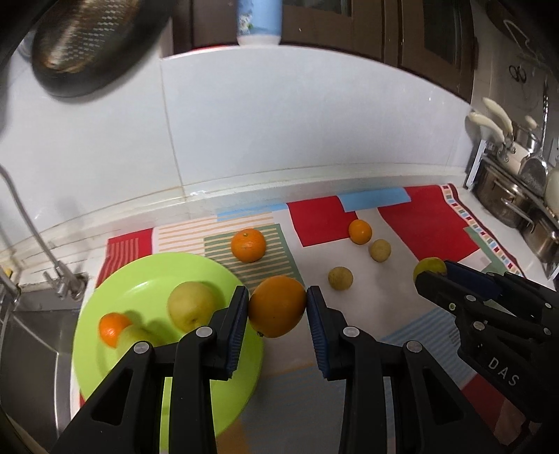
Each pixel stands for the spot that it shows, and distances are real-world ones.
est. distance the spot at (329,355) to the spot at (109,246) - 336 mm
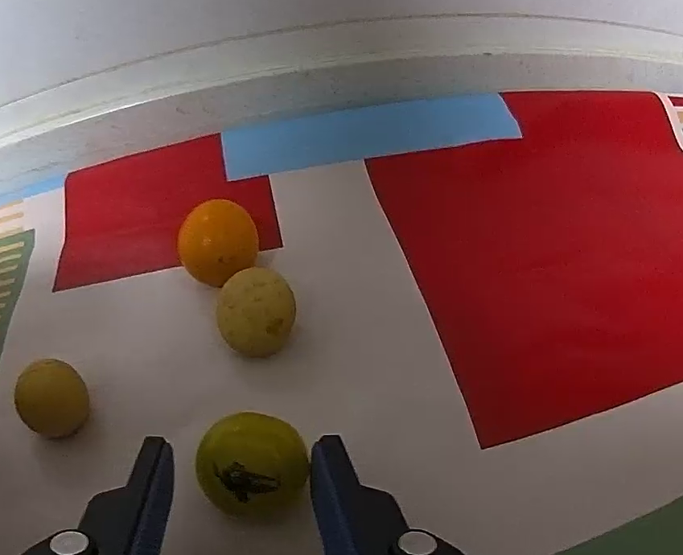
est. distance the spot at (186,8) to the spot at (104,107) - 70 mm
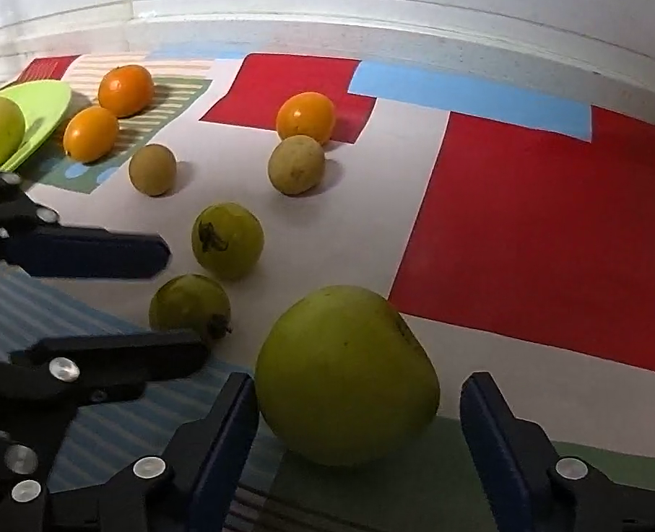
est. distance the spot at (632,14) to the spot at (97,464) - 367 mm
